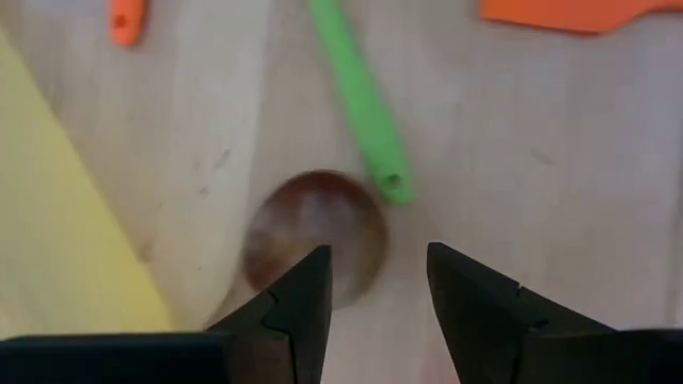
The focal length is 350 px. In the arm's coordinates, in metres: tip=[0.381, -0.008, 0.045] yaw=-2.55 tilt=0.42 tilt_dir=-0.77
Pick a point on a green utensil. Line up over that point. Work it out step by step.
Green utensil: at (361, 101)
Where the gripper would land: (377, 246)
Offset right in the image ≈ -0.006 m
Offset up in the image ≈ 0.064 m
Image right, in the arm's axes = (cos(yaw), sin(yaw)) = (cos(-2.55), sin(-2.55)) = (-0.830, -0.558)
Image up, in the arm's axes = (-sin(yaw), cos(yaw)) = (0.558, -0.830)
Move = offset right · image right + offset up · image up = -0.006 · (-0.830, -0.558) + 0.064 · (0.558, -0.830) = (0.041, -0.050) m
Target = tip + move = (0.381, -0.008) + (0.041, -0.050) = (0.422, -0.058) m
Length of the move = √(0.041² + (-0.050)²) = 0.065 m
Lined up before moving (within 0.02 m)? 0.065 ≥ 0.02, so no
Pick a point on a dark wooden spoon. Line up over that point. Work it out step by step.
Dark wooden spoon: at (315, 230)
Where the gripper would land: (377, 246)
Offset right in the image ≈ -0.027 m
Offset up in the image ≈ 0.007 m
Image right, in the arm's axes = (cos(yaw), sin(yaw)) = (cos(-2.55), sin(-2.55)) = (-0.830, -0.558)
Image up, in the arm's axes = (-sin(yaw), cos(yaw)) = (0.558, -0.830)
Move = offset right · image right + offset up · image up = -0.027 · (-0.830, -0.558) + 0.007 · (0.558, -0.830) = (0.026, 0.009) m
Target = tip + move = (0.381, -0.008) + (0.026, 0.009) = (0.407, 0.001) m
Length of the move = √(0.026² + 0.009²) = 0.028 m
Lined up before moving (within 0.02 m)? 0.028 ≥ 0.02, so no
